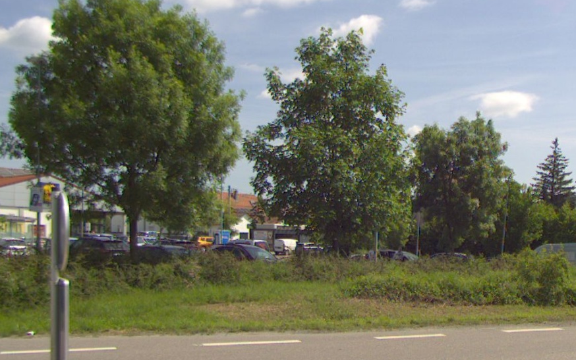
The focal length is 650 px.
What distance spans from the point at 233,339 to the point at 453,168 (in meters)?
24.5

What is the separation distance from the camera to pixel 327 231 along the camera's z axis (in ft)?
81.1

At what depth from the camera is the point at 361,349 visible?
380 inches

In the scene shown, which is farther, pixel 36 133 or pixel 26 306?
pixel 36 133

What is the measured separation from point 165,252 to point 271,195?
7131mm

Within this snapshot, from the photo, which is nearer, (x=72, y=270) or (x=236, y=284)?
(x=72, y=270)

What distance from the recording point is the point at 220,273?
18.4 meters

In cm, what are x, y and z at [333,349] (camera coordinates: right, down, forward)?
(69, 250, 980)

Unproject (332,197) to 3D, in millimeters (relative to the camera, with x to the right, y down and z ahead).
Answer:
(1774, 640, 25637)

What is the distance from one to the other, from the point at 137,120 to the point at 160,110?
1.12 meters

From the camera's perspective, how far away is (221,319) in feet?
43.5

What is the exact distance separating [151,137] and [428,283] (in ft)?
29.0

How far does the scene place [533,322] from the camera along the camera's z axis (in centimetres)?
1322

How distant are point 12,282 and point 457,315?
965 centimetres

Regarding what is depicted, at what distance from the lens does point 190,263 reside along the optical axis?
17558 millimetres

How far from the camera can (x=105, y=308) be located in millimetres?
14158

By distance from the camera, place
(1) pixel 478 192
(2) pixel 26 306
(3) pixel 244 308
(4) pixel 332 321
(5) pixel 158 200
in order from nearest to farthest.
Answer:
(4) pixel 332 321 < (2) pixel 26 306 < (3) pixel 244 308 < (5) pixel 158 200 < (1) pixel 478 192

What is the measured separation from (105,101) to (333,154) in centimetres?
871

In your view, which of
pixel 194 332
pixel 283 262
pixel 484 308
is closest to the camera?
pixel 194 332

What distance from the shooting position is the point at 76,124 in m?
17.3

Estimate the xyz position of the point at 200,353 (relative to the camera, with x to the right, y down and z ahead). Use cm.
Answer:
(-126, 239, 930)

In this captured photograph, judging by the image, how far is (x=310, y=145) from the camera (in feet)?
75.3

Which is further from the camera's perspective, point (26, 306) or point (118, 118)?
point (118, 118)
